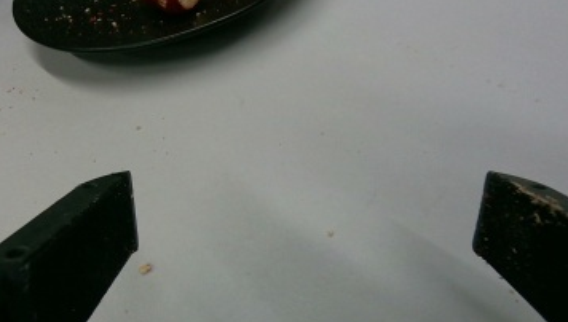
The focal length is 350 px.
**Looking at this photo, what's the depth of the spot at (x=15, y=126)?
(A) 97 mm
(B) 337 mm
(C) 52 mm
(D) 181 mm**
D

**Out of the spot at (x=190, y=279) and the spot at (x=117, y=155), which one is the farther away?
(A) the spot at (x=190, y=279)
(B) the spot at (x=117, y=155)**
B

**Next: depth of the spot at (x=329, y=257) minus depth of the spot at (x=112, y=208).
(A) 73 mm
(B) 27 mm
(C) 44 mm**
C

**Depth reading at the spot at (x=197, y=311)?
(A) 57 mm
(B) 81 mm
(C) 117 mm
(D) 167 mm**
C

**Estimate depth: the spot at (x=455, y=287).
(A) 52 mm
(B) 112 mm**
B

